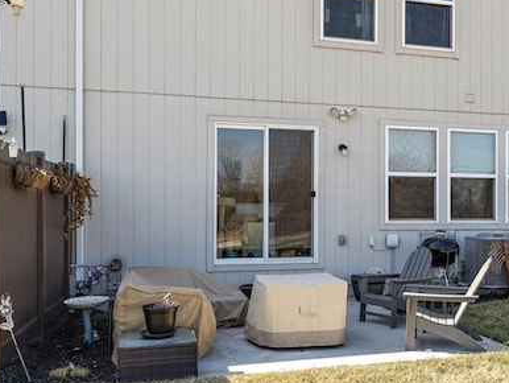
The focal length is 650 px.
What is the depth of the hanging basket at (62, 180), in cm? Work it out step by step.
Edges: (62, 162), (62, 194)
Actual span ~ 32.0 cm
Span in the image = 194 - 162 = 32 px
Depth = focal length * actual span / span in the image = 650 * 32.0 / 32 = 650.0 cm
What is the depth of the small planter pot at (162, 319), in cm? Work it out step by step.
Edges: (142, 309), (178, 309)
Actual span ~ 26.7 cm
Span in the image = 178 - 142 = 36 px
Depth = focal length * actual span / span in the image = 650 * 26.7 / 36 = 482.1 cm
